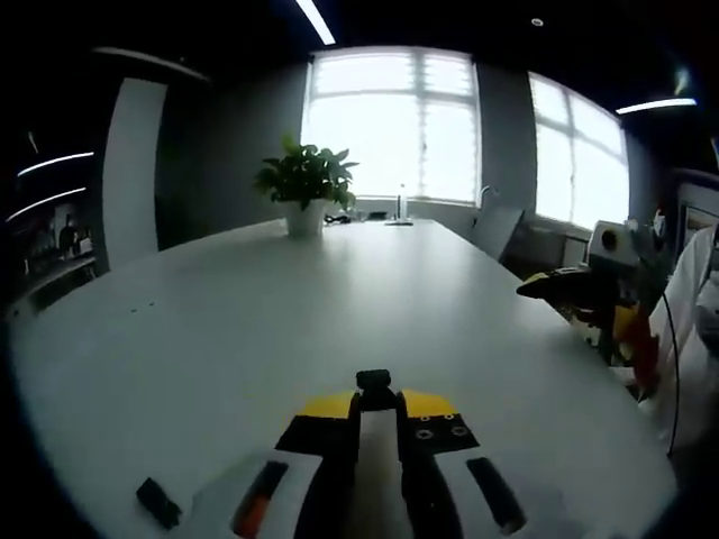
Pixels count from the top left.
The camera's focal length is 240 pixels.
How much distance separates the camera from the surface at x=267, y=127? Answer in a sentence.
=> Seen from the camera, the surface at x=267, y=127 lies at a depth of 190.4 centimeters.
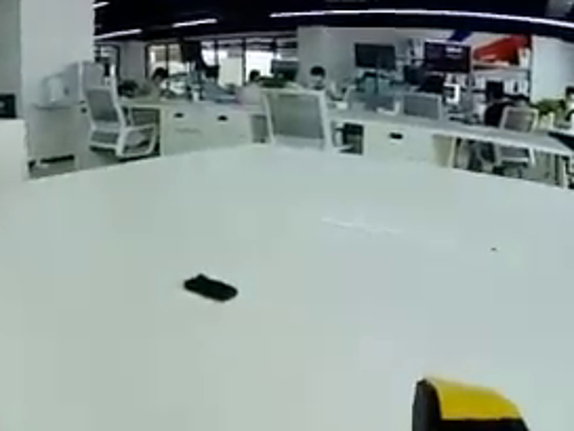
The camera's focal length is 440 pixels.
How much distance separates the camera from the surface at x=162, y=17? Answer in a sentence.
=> Seen from the camera, the surface at x=162, y=17 lies at a depth of 495.8 centimeters.
